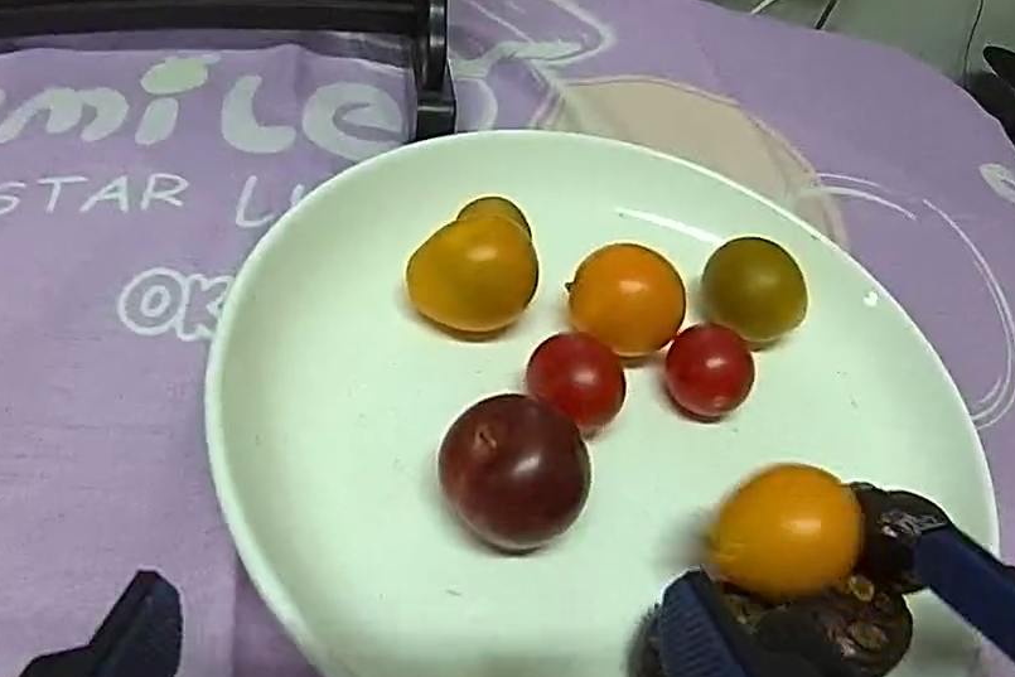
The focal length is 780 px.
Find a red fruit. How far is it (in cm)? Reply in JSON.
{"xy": [512, 454], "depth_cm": 18.4}
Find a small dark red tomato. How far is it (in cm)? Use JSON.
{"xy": [707, 368], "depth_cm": 23.2}
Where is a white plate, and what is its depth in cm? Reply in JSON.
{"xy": [483, 658], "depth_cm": 18.6}
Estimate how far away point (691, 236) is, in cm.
29.2
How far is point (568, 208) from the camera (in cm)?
29.1
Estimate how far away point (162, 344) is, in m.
0.237
